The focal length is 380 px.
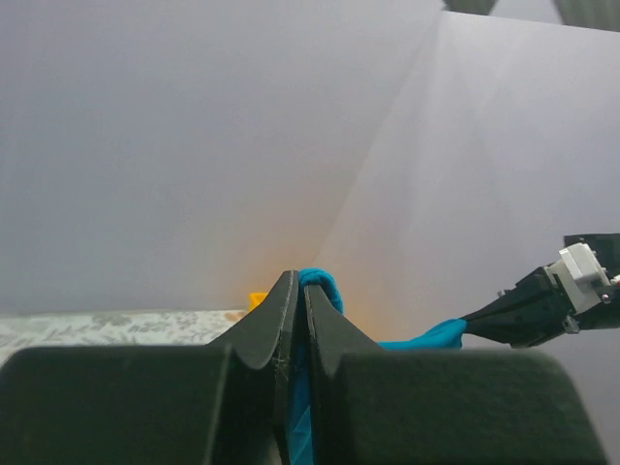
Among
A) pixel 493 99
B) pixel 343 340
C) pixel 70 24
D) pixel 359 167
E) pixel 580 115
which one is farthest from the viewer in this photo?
pixel 359 167

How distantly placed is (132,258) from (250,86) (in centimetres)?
45.2

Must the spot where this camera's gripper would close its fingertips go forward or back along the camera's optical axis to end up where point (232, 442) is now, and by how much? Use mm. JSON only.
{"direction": "back", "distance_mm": 112}

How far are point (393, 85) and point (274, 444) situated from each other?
1121mm

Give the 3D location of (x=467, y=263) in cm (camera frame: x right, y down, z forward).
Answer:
(39.0, 6.6, 89.5)

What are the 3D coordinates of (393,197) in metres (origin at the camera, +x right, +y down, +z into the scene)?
(0.253, -0.108, 1.054)

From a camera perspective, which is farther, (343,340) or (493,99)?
(493,99)

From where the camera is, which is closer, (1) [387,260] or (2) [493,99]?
(2) [493,99]

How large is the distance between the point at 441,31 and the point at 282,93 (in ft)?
1.616

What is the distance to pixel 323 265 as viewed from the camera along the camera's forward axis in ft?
3.948

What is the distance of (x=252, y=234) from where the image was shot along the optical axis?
1013mm

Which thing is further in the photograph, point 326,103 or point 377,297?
point 377,297

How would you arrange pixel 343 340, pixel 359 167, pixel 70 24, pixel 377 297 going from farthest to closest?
pixel 359 167, pixel 377 297, pixel 70 24, pixel 343 340

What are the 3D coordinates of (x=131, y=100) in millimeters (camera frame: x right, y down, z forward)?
(-309, -245, 681)

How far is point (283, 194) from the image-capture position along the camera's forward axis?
1.010 m

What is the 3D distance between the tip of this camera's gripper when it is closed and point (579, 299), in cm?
39.7

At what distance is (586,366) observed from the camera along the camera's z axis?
27.64 inches

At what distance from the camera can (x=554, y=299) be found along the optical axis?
417mm

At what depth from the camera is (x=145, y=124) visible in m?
0.716

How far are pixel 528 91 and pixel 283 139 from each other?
564mm

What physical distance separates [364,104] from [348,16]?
22.7 cm

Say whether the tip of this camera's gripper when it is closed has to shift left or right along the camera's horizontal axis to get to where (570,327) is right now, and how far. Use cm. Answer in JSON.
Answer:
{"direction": "right", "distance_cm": 29.1}

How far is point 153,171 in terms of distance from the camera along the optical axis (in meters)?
0.768

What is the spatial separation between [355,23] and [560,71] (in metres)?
0.459

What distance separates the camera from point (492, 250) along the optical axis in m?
0.859

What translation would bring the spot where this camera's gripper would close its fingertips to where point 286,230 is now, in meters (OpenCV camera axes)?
(-0.045, -0.035, 0.932)

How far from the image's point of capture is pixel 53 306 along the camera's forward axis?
0.776m
